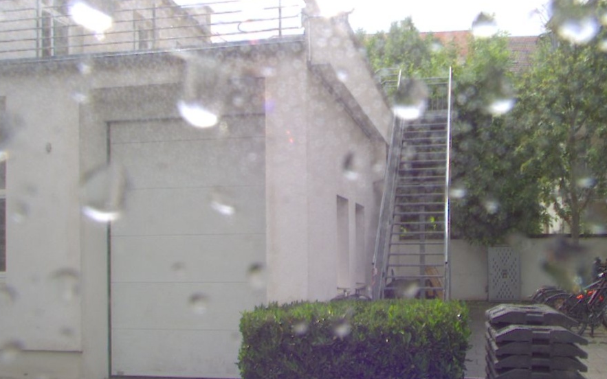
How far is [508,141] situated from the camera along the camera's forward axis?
17837mm

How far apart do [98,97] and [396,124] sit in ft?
23.6

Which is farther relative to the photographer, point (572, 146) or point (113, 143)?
point (572, 146)

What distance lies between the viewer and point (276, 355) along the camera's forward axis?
5.85 metres

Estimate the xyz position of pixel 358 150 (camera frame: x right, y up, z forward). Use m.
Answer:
(0.97, 0.65, 11.78)

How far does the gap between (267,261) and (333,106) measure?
2.52 metres

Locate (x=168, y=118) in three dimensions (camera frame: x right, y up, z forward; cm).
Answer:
(-178, 90, 914)

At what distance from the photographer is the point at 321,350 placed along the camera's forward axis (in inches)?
228

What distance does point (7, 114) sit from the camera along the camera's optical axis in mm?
9757

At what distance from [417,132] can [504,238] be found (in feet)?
11.9

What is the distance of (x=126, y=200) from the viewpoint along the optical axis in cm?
933

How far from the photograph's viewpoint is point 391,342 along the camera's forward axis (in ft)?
18.5

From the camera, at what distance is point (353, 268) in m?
11.1

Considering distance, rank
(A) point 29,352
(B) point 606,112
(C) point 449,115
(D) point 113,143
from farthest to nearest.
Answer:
(C) point 449,115 > (B) point 606,112 > (D) point 113,143 > (A) point 29,352

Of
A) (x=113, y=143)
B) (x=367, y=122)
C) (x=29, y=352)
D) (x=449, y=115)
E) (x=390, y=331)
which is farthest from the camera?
(x=449, y=115)

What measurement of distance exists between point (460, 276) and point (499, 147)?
11.5 ft

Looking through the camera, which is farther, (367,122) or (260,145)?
(367,122)

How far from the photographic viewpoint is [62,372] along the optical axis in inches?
338

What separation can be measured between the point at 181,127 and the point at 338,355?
4514 millimetres

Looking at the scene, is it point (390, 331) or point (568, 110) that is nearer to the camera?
point (390, 331)

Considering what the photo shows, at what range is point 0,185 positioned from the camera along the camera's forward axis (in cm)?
1078

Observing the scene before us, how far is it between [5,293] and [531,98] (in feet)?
33.0

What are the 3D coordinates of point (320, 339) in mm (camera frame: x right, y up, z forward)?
(150, -1237, 5694)
